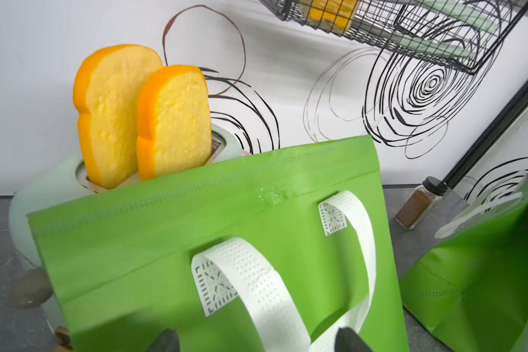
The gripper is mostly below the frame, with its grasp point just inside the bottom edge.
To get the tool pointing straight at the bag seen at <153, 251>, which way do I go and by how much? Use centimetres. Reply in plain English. Shift 4.4 cm to the left and 1.6 cm up.
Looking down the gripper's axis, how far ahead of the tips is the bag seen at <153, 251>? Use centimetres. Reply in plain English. Something like 2.8 cm.
